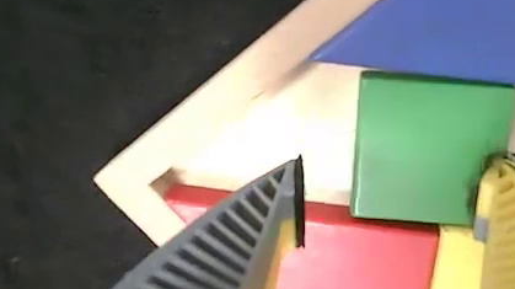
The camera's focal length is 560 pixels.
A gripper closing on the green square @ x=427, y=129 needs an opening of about 0.03 m.
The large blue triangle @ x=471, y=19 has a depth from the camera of 0.12 m.
